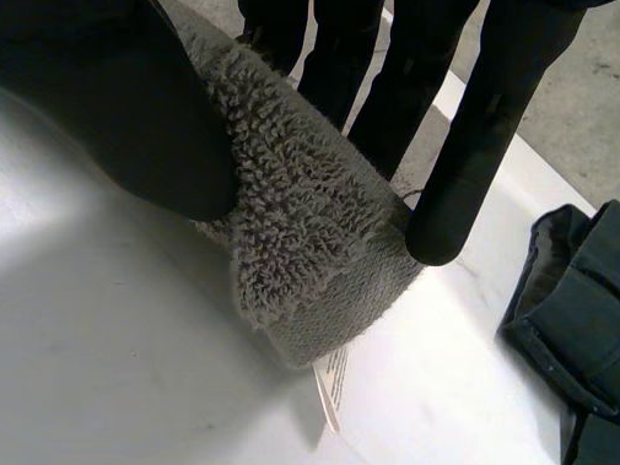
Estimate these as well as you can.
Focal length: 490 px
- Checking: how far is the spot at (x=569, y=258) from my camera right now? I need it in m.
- 0.292 m
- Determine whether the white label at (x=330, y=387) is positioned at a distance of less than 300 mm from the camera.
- yes
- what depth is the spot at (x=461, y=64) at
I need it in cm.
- 60.0 cm
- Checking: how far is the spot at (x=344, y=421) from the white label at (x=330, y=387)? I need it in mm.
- 13 mm
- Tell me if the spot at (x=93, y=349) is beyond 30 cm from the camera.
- no
